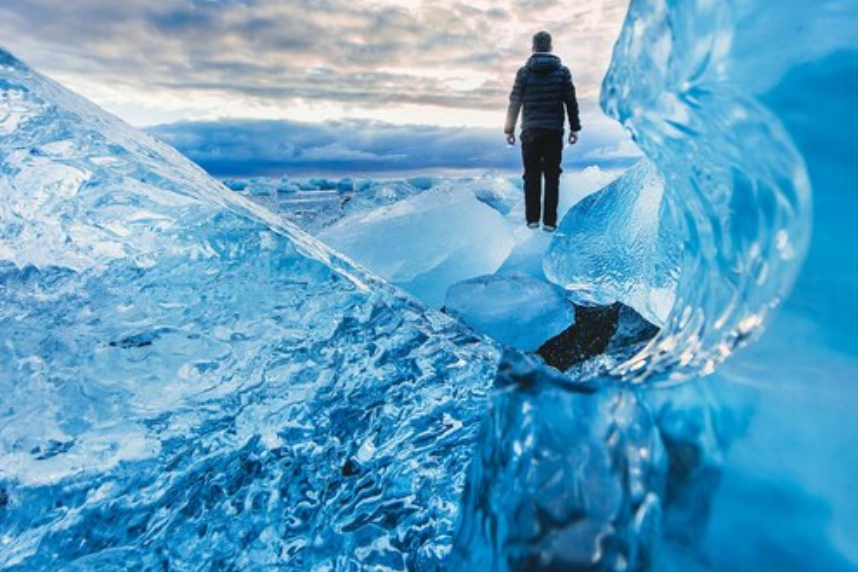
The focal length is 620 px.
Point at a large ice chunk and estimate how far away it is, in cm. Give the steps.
Position in the image: (427, 240)
Endpoints: (323, 240), (512, 238)
Apparent size = √((512 - 323)² + (240 - 238)²) = 189 px
Real size ≈ 139.1 cm
Distance from the camera = focal length · real size / apparent size = 620 · 139.1 / 189 = 456.3 cm
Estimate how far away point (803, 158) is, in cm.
166.0
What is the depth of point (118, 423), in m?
2.20
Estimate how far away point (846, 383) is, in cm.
161.9
